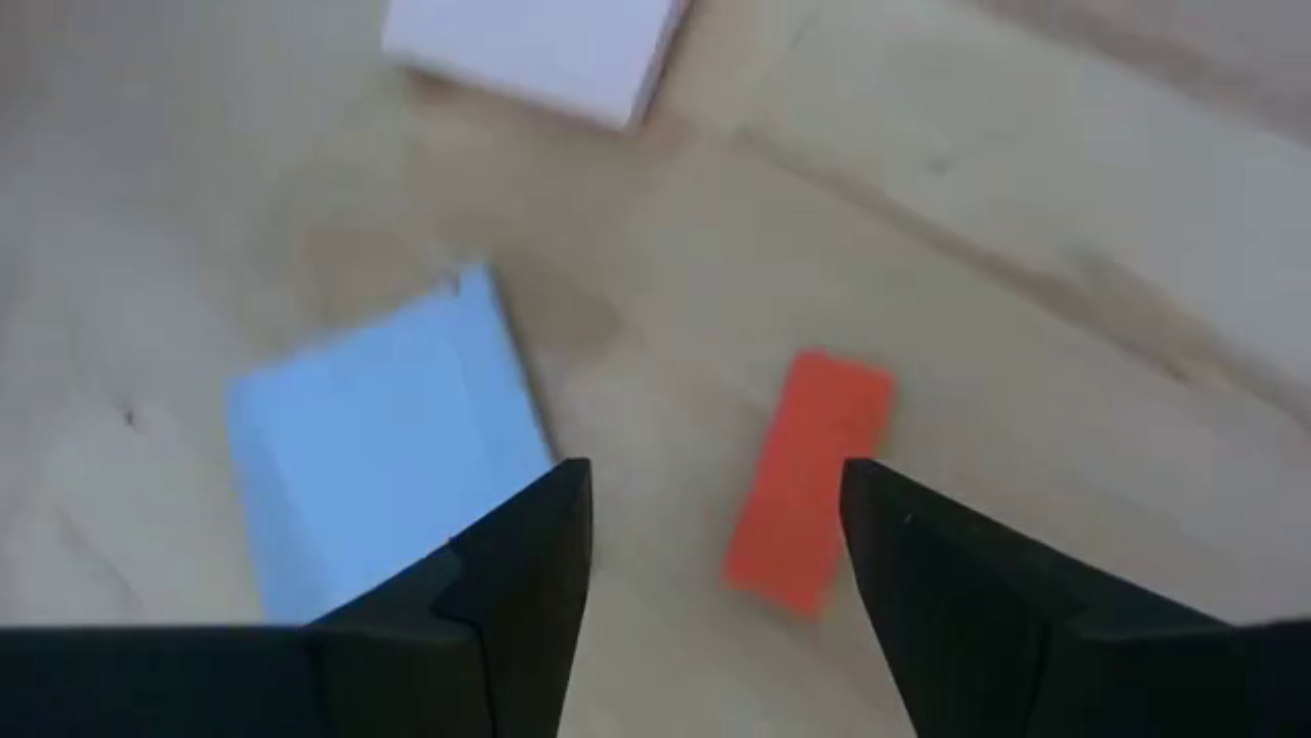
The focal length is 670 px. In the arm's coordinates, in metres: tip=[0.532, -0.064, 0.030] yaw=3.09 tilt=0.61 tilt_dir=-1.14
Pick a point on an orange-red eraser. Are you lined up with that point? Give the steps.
Orange-red eraser: pixel (808, 478)
Going straight down, the gripper lands at: (747, 491)
Error right in the image ≈ 0.011 m
Error up in the image ≈ 0.003 m
Image right, in the arm's axes = (cos(yaw), sin(yaw)) = (cos(3.09), sin(3.09)) = (-0.999, 0.052)
Image up, in the arm's axes = (-sin(yaw), cos(yaw)) = (-0.052, -0.999)
Move = error right · image right + error up · image up = 0.011 · (-0.999, 0.052) + 0.003 · (-0.052, -0.999) = (-0.011, -0.002) m
Target = tip + move = (0.532, -0.064) + (-0.011, -0.002) = (0.521, -0.066) m
Length of the move = √((-0.011)² + (-0.002)²) = 0.011 m
Lined up (within 0.02 m)? 0.011 < 0.02, so yes
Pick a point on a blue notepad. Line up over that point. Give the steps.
Blue notepad: pixel (390, 470)
Going straight down, the gripper lands at: (747, 491)
Error right in the image ≈ -0.085 m
Error up in the image ≈ 0.006 m
Image right, in the arm's axes = (cos(yaw), sin(yaw)) = (cos(3.09), sin(3.09)) = (-0.999, 0.052)
Image up, in the arm's axes = (-sin(yaw), cos(yaw)) = (-0.052, -0.999)
Move = error right · image right + error up · image up = -0.085 · (-0.999, 0.052) + 0.006 · (-0.052, -0.999) = (0.085, -0.010) m
Target = tip + move = (0.532, -0.064) + (0.085, -0.010) = (0.617, -0.074) m
Length of the move = √(0.085² + (-0.010)²) = 0.086 m
Lined up already (within 0.02 m)? 0.086 ≥ 0.02, so no
